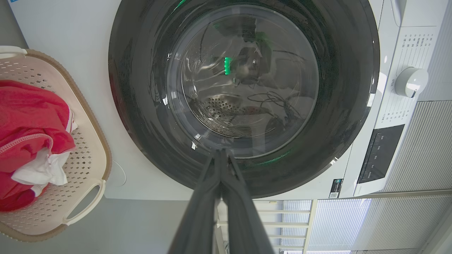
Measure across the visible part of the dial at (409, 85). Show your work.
True size ≈ 5.0 cm
Opposite edges: (407, 97), (414, 67)
Size in pixels = √((414 − 407)² + (97 − 67)²) = 31 px
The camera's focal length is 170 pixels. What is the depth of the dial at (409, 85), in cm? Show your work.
Distance = focal length × true size ÷ size in pixels = 170 × 5.0 ÷ 31 = 27.4 cm
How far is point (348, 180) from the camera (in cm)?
38.9
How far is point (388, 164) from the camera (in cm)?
37.2
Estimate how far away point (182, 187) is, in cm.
44.4
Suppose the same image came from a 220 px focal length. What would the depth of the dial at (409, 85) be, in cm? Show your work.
Distance = focal length × true size ÷ size in pixels = 220 × 5.0 ÷ 31 = 35.5 cm
